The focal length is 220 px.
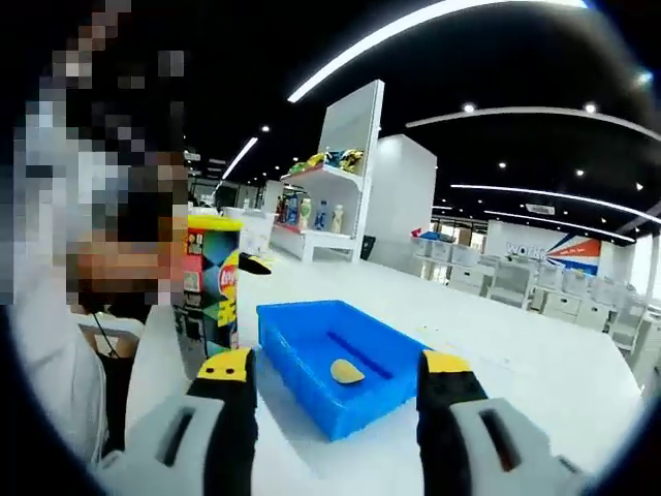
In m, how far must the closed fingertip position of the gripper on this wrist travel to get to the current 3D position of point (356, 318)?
0.241

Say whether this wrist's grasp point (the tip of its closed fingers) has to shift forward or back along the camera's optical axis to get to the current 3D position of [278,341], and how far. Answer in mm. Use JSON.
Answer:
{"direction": "forward", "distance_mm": 101}

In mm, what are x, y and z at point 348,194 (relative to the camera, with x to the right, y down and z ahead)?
(45, -343, 1359)

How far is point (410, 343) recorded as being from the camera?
272 mm

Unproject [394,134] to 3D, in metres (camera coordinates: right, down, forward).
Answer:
(0.812, -1.763, 2.986)

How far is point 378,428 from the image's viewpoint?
7.16 inches

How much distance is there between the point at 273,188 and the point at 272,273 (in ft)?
20.266

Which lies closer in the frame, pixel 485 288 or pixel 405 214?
pixel 485 288

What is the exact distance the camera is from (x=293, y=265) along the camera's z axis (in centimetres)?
101.9

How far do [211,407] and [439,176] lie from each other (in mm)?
5742

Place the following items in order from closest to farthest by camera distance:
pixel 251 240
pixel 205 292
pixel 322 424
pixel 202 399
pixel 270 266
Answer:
pixel 202 399 < pixel 205 292 < pixel 322 424 < pixel 270 266 < pixel 251 240

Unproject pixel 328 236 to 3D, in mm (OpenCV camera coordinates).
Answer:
(-69, -69, 1203)

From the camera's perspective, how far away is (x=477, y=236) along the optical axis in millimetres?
5468

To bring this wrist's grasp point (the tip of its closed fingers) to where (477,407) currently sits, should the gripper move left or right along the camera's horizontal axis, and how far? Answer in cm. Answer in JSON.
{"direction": "right", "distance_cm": 3.4}

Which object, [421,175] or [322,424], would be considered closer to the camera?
[322,424]

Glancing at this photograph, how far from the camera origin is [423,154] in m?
3.223

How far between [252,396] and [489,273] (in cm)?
248.9

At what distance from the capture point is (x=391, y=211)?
2.926 metres

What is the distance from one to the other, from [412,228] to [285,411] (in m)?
3.296

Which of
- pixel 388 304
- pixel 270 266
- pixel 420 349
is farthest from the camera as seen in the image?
pixel 270 266

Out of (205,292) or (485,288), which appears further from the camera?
(485,288)

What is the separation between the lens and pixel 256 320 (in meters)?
0.407

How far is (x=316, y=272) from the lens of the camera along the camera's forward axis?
94.2cm

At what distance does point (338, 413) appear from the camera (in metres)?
0.144

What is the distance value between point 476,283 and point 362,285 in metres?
1.781

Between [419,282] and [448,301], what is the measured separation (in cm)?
28.9

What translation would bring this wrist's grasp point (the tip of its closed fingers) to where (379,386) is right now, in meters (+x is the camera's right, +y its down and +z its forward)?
(0.024, 0.072, 0.043)
